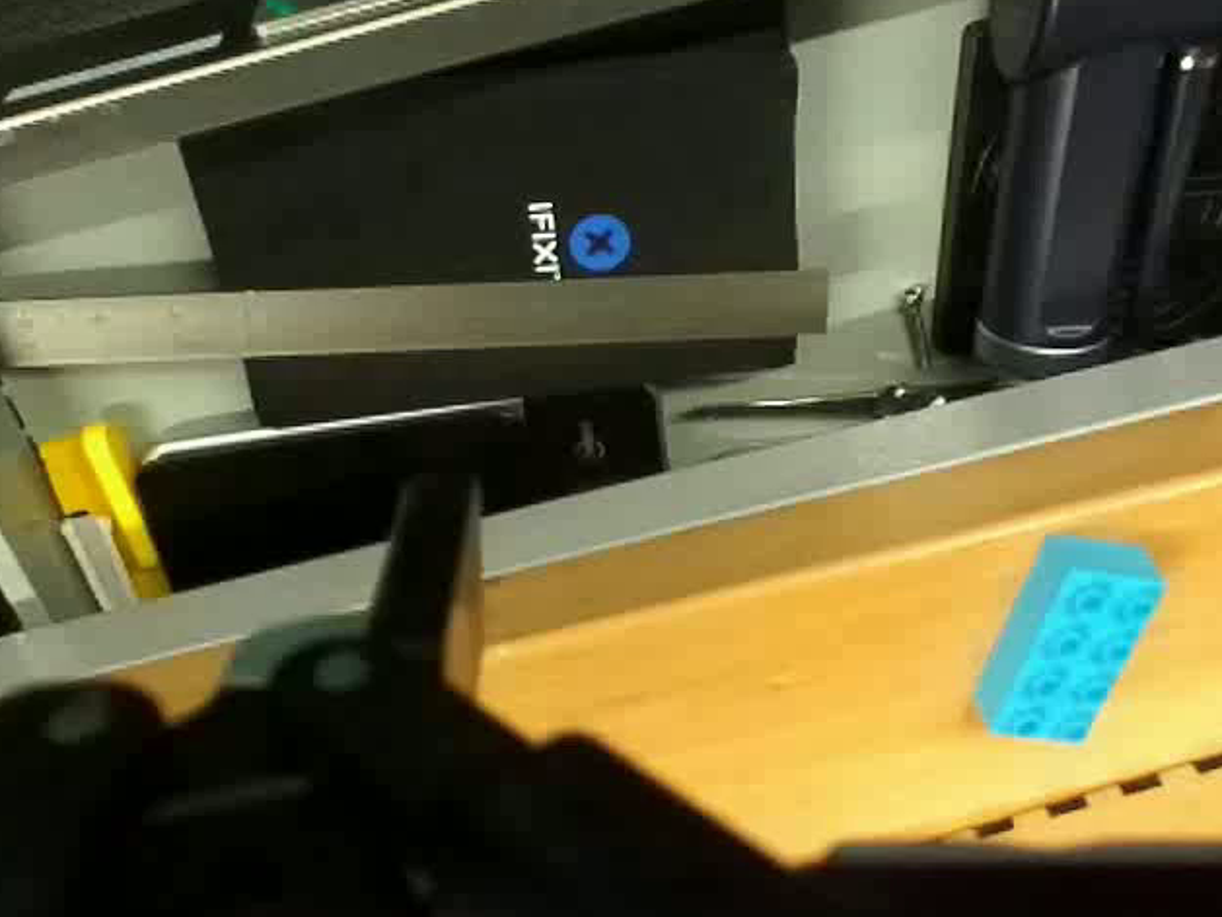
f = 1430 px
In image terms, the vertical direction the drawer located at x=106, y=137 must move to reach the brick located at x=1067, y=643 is down.
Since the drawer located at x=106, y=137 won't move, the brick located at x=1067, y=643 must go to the left in the image to meet it.
